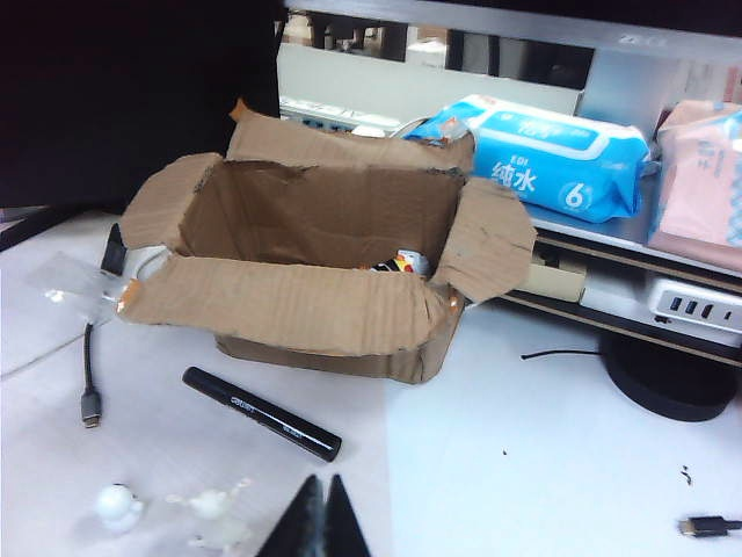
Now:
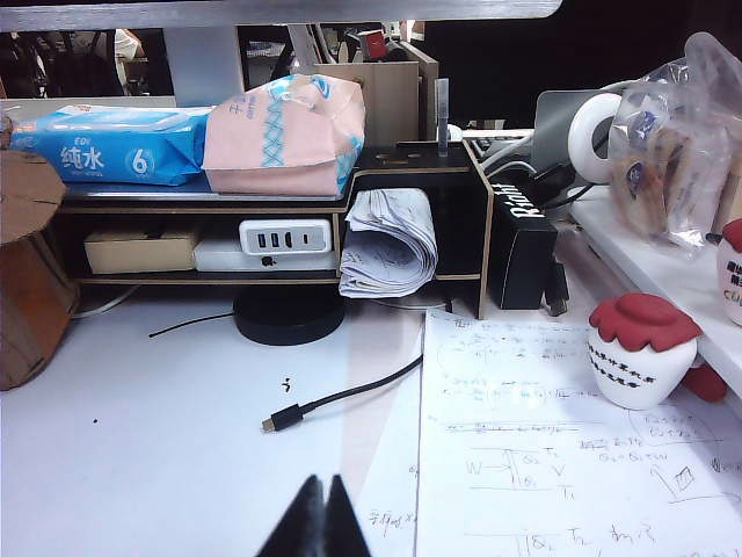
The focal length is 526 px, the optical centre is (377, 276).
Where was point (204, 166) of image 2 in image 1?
[661, 226]
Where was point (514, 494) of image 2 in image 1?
out of view
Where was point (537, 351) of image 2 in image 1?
out of view
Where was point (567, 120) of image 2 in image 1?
out of view
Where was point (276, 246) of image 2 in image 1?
[689, 313]
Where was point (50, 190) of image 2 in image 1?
[525, 235]
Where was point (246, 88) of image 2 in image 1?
[664, 108]
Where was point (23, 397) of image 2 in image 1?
[428, 396]
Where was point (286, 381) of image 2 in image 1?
[685, 469]
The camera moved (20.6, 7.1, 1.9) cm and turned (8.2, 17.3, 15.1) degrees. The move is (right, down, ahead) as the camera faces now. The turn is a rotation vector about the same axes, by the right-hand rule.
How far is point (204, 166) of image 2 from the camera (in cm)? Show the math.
Match in image 1: (661, 226)
Lens distortion: small
Corrected for the turn = (661, 226) rotated by (-8.2, -17.3, -15.1) degrees = (469, 258)
Parallax in x = 469 − 204 = 265 px
Pixels from centre = 469 − 377 = 92 px
Depth = (focal length × move right − pixels from centre × move ahead) ÷ parallax = (526 × 20.6 − 92 × 1.9) ÷ 265 = (10835.6 − 174.8) ÷ 265 = 10660.8 ÷ 265 = 40.2 cm
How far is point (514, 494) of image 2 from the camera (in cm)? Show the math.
Match in image 1: out of view, so can't triangulate
Depth ≈ 30.0 cm
